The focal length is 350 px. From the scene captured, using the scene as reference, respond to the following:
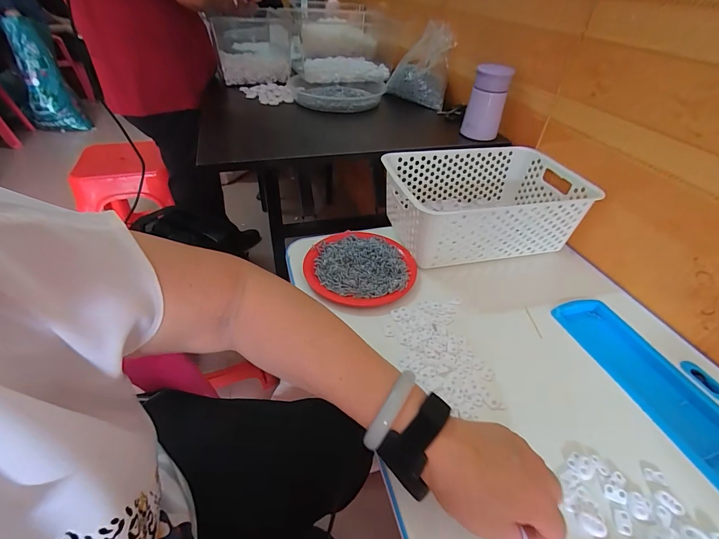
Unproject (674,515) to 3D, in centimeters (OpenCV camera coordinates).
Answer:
(27.5, 21.5, 30.2)

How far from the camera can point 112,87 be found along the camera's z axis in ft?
2.57

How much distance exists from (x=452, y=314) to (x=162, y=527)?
0.38m

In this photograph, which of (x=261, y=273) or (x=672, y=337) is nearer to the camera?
(x=261, y=273)

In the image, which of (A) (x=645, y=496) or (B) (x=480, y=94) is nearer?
(A) (x=645, y=496)

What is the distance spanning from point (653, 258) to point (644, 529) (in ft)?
1.11

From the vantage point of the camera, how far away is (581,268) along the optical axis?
549 mm

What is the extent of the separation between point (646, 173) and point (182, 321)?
1.902 feet

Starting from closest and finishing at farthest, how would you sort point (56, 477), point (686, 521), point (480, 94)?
1. point (56, 477)
2. point (686, 521)
3. point (480, 94)

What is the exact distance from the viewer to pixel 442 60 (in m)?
0.85

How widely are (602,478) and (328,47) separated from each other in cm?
142.3

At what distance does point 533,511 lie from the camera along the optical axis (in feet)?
0.80

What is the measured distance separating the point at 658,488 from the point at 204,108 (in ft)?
3.19

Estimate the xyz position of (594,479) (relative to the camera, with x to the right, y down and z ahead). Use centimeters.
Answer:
(22.0, 19.6, 32.4)

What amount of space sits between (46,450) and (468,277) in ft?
1.62

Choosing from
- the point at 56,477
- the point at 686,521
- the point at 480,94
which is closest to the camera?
the point at 56,477

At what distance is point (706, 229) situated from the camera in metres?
0.41

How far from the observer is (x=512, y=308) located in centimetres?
48.7

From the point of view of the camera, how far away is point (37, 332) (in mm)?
189

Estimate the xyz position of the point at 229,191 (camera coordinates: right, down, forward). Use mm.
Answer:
(-719, -429, 1917)

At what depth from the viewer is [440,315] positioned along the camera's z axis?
1.558 ft

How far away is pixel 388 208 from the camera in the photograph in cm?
62.9
